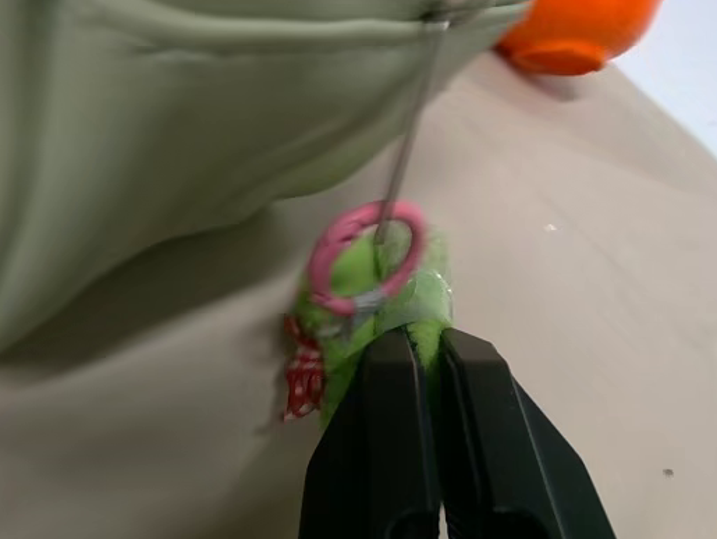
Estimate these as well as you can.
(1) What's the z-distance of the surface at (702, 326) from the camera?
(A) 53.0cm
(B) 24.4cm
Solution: B
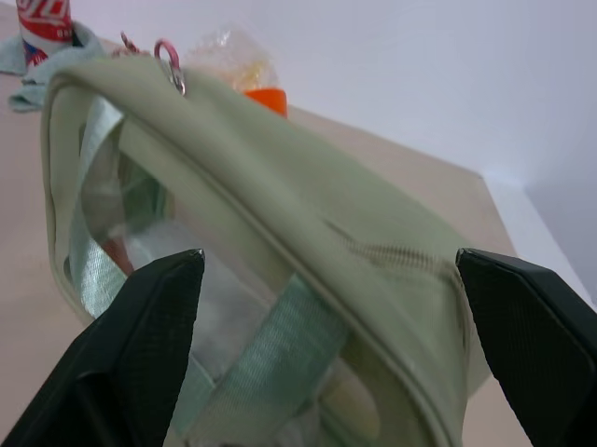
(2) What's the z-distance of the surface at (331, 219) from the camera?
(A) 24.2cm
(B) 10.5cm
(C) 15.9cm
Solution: B
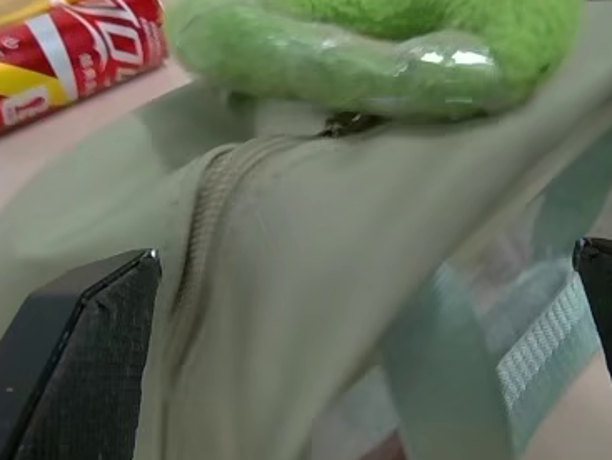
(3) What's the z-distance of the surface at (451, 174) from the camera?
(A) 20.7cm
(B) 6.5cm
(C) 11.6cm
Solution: C
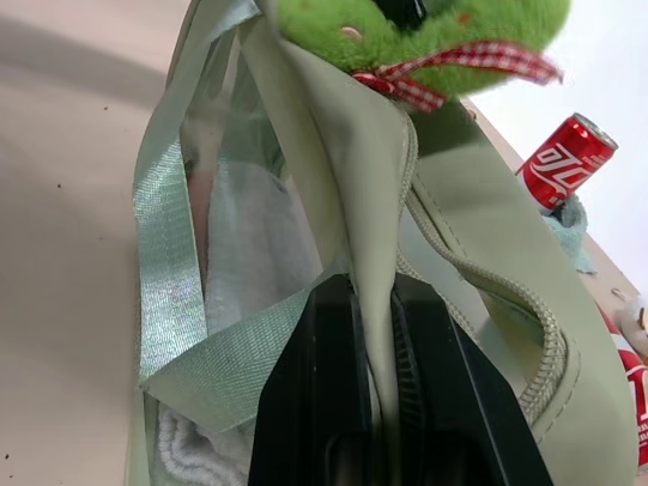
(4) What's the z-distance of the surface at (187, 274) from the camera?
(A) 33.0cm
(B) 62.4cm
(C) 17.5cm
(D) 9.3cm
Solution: C
